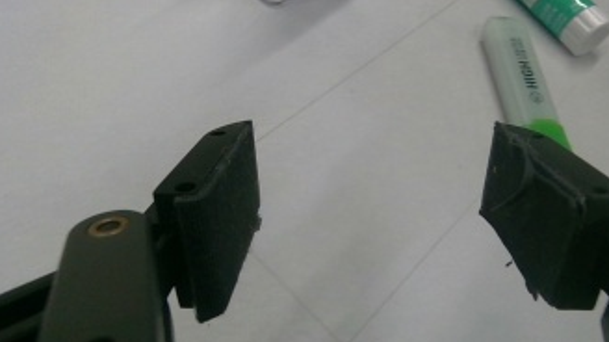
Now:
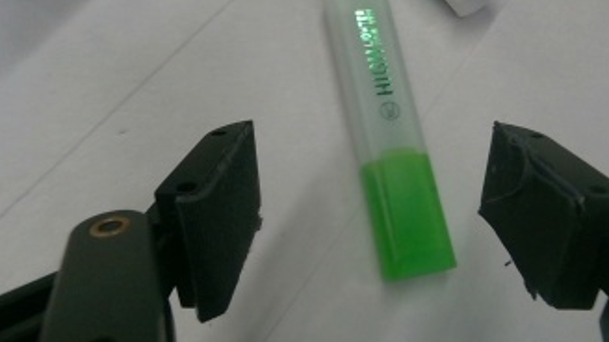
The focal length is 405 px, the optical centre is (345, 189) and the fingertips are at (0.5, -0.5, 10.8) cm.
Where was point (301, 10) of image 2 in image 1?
[465, 38]
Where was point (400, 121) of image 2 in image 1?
[542, 105]
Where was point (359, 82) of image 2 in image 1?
[514, 79]
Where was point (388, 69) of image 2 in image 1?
[534, 75]
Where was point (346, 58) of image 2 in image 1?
[503, 65]
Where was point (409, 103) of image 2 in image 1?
[547, 96]
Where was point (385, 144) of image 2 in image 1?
[531, 120]
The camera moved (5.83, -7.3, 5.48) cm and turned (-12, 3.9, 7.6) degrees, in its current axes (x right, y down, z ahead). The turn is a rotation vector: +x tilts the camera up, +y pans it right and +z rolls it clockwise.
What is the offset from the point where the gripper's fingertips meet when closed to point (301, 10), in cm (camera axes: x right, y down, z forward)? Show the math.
Match in image 1: (465, 38)
Lens distortion: small
Corrected for the turn = (465, 38) rotated by (12, -3.9, -7.6) degrees = (418, -79)
Disparity in x = 418 − 301 = 117 px
Pixels from centre = 418 − 345 = 73 px
Depth = (focal length × move right − pixels from centre × move ahead) / disparity = (405 × 5.83 − 73 × 5.48) / 117 = (2361.15 − 400.04) / 117 = 1961.11 / 117 = 16.8 cm
Right of the camera = (x − centre x) × depth / focal length = (301 − 345) × 16.8 / 405 = -1.8 cm
Down from the camera = (y − centre y) × depth / focal length = (10 − 189) × 16.8 / 405 = -7.4 cm
From the fingertips = (right, down, depth) − fingertips = (-1.8, -7.4, 16.8) − (0.5, -0.5, 10.8) = (-2.3, -6.9, 6.0) cm
Is that point where the fingertips would close? no
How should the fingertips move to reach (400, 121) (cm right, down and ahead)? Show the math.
Match in image 1: (542, 105)
Lens distortion: small
Corrected for the turn = (542, 105) rotated by (12, -3.9, -7.6) degrees = (503, -10)
Disparity in y = -10 − 121 = -131 px
Pixels from centre = -10 − 189 = -199 px
Depth = (focal length × move down − pixels from centre × move ahead) / disparity = (405 × (-7.3) − (-199) × 5.48) / (-131) = (-2956.5 − (-1090.52)) / (-131) = -1865.98 / (-131) = 14.2 cm
Right of the camera = (x − centre x) × depth / focal length = (400 − 345) × 14.2 / 405 = 1.9 cm
Down from the camera = (y − centre y) × depth / focal length = (121 − 189) × 14.2 / 405 = -2.4 cm
From the fingertips = (right, down, depth) − fingertips = (1.9, -2.4, 14.2) − (0.5, -0.5, 10.8) = (1.4, -1.9, 3.4) cm
Is that point where the fingertips would close? no
